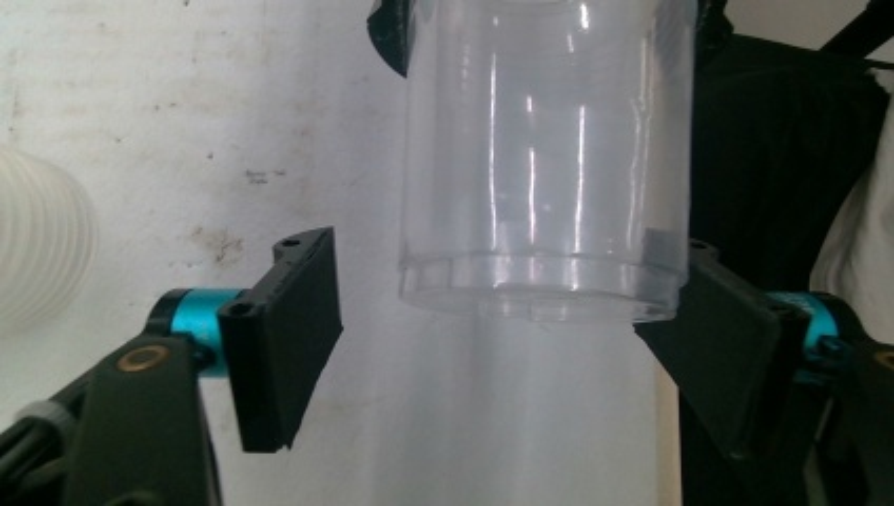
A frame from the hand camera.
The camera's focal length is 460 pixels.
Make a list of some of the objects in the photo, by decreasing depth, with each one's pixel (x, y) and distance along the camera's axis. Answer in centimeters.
black cloth: [783, 135]; 31.7 cm
white ribbed plastic cup: [47, 220]; 15.7 cm

